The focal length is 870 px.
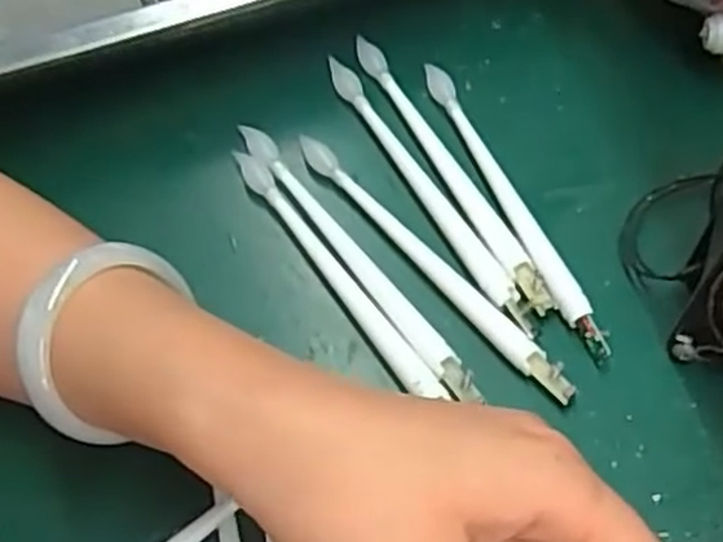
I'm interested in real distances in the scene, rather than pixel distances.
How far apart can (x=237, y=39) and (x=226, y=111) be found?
0.04m

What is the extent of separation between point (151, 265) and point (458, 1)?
0.23m

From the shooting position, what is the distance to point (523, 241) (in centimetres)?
34.5

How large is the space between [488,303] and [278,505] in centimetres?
14.6

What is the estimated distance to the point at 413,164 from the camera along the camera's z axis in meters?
0.37

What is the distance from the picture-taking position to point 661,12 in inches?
16.04

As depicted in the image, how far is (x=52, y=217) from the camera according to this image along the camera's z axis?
0.29 m

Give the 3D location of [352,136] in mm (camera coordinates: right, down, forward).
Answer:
(-2, -57, 382)

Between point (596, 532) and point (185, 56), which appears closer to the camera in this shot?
point (596, 532)

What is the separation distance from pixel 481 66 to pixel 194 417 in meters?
0.24

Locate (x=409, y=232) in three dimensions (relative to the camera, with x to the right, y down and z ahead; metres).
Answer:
(0.021, -0.015, 0.352)

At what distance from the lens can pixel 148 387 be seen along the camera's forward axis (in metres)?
0.23

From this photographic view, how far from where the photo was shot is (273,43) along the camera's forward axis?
404 millimetres

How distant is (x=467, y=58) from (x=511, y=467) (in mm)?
244

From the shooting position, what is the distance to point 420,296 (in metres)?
0.34

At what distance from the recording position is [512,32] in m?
0.41

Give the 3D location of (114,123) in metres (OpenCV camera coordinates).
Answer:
(-0.103, -0.062, 0.388)

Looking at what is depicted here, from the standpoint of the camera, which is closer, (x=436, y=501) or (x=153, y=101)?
(x=436, y=501)

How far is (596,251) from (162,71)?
204 millimetres

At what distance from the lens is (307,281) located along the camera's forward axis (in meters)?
0.35
